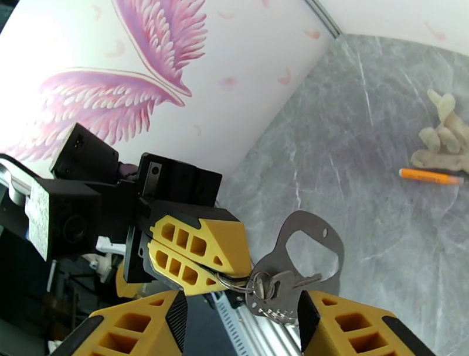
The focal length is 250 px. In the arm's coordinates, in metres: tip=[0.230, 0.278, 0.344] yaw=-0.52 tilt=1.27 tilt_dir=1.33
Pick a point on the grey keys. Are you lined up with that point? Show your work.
Grey keys: pixel (270, 288)
Going straight down, the gripper lands at: (389, 312)
Error right in the picture ~ -0.018 m
Error up in the picture ~ 0.016 m
Picture right, in the arm's axes = (cos(yaw), sin(yaw)) = (cos(-0.52), sin(-0.52)) = (0.868, -0.497)
Picture up, in the arm's axes = (-sin(yaw), cos(yaw)) = (0.497, 0.868)
Move = error right * picture right + error up * picture up = -0.018 * (0.868, -0.497) + 0.016 * (0.497, 0.868) = (-0.008, 0.023) m
Target = tip + move = (0.230, 0.278) + (-0.008, 0.023) = (0.222, 0.301) m
Length of the move = sqrt((-0.008)**2 + 0.023**2) = 0.024 m
Lined up (within 0.02 m)? 0.024 >= 0.02, so no
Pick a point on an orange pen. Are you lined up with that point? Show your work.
Orange pen: pixel (431, 175)
Going straight down, the gripper lands at: (389, 312)
Error right in the picture ~ 0.140 m
Error up in the picture ~ 0.183 m
Picture right, in the arm's axes = (cos(yaw), sin(yaw)) = (cos(-0.52), sin(-0.52)) = (0.868, -0.497)
Picture up, in the arm's axes = (-sin(yaw), cos(yaw)) = (0.497, 0.868)
Move = error right * picture right + error up * picture up = 0.140 * (0.868, -0.497) + 0.183 * (0.497, 0.868) = (0.212, 0.089) m
Target = tip + move = (0.230, 0.278) + (0.212, 0.089) = (0.442, 0.367) m
Length of the move = sqrt(0.212**2 + 0.089**2) = 0.230 m
Lined up (within 0.02 m)? 0.230 >= 0.02, so no
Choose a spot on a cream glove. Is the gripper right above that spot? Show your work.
Cream glove: pixel (442, 137)
Going straight down, the gripper lands at: (389, 312)
Error right in the picture ~ 0.192 m
Error up in the picture ~ 0.222 m
Picture right, in the arm's axes = (cos(yaw), sin(yaw)) = (cos(-0.52), sin(-0.52)) = (0.868, -0.497)
Picture up, in the arm's axes = (-sin(yaw), cos(yaw)) = (0.497, 0.868)
Move = error right * picture right + error up * picture up = 0.192 * (0.868, -0.497) + 0.222 * (0.497, 0.868) = (0.277, 0.097) m
Target = tip + move = (0.230, 0.278) + (0.277, 0.097) = (0.507, 0.375) m
Length of the move = sqrt(0.277**2 + 0.097**2) = 0.293 m
Lined up (within 0.02 m)? 0.293 >= 0.02, so no
